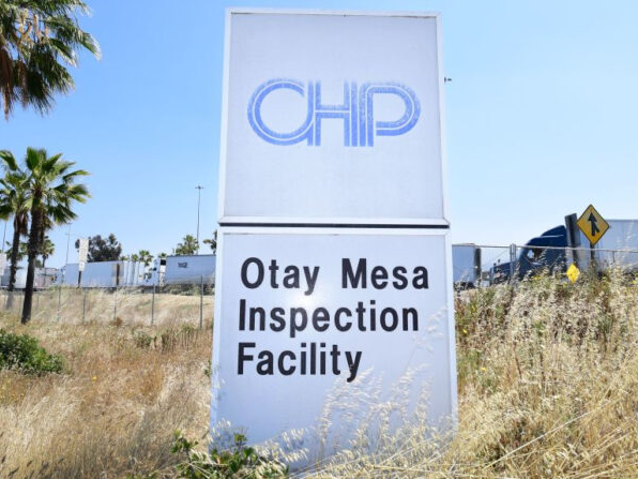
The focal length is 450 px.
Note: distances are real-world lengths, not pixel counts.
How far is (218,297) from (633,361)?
2942 millimetres

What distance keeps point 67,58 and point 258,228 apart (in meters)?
15.2

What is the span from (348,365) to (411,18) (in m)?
2.37

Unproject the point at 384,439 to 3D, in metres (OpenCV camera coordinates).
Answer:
(0.39, 1.18, 2.63)

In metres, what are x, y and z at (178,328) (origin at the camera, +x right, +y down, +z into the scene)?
(-3.24, 2.05, 10.44)

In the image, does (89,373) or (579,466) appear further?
(89,373)

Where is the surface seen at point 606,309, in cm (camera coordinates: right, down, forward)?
(407, 98, 625)

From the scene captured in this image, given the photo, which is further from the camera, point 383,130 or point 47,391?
point 47,391

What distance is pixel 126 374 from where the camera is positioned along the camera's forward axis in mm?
5695

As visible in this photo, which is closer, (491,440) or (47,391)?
(491,440)

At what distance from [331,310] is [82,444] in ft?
5.92

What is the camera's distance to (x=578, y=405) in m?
3.03

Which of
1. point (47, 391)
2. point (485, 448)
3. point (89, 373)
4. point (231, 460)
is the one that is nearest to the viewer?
point (231, 460)

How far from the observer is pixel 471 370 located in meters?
4.30

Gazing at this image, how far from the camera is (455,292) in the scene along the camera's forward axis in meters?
8.31

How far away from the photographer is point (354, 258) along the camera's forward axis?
9.35ft

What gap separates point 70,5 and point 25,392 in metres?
14.2

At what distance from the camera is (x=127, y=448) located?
9.34 feet

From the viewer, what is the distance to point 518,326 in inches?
153

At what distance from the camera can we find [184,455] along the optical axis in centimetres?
291

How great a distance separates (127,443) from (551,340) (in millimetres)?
3529

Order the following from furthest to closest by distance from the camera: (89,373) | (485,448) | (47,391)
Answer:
(89,373)
(47,391)
(485,448)

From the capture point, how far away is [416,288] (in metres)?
2.83
